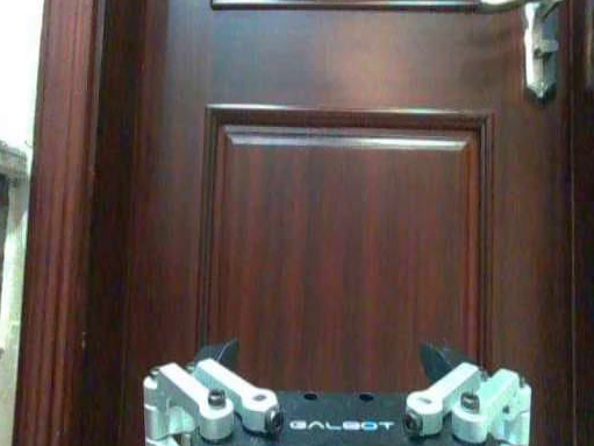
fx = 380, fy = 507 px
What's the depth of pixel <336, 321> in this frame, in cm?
Looks like 59.4 centimetres.
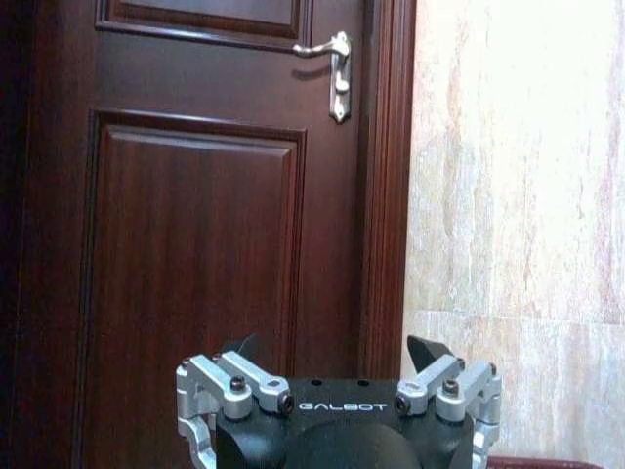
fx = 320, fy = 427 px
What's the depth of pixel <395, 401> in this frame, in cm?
Looks like 12.5 centimetres.
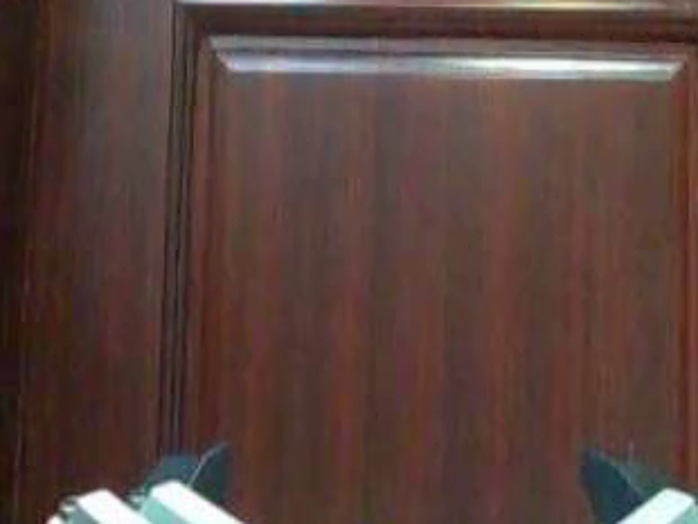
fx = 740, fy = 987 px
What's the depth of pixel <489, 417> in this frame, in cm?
Looks like 59.2 centimetres.
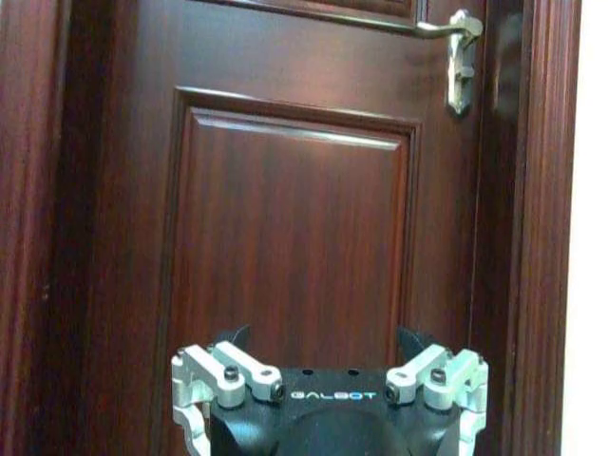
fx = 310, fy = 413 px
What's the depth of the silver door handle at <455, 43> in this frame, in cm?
Looks like 58.6 centimetres.
